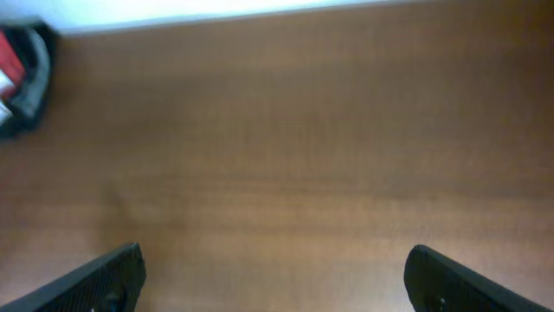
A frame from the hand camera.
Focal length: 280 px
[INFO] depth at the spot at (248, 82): 57 cm
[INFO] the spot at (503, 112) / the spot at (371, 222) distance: 30 cm
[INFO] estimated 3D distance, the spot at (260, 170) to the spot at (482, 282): 45 cm
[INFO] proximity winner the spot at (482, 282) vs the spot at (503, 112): the spot at (482, 282)
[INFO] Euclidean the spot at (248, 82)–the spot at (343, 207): 31 cm
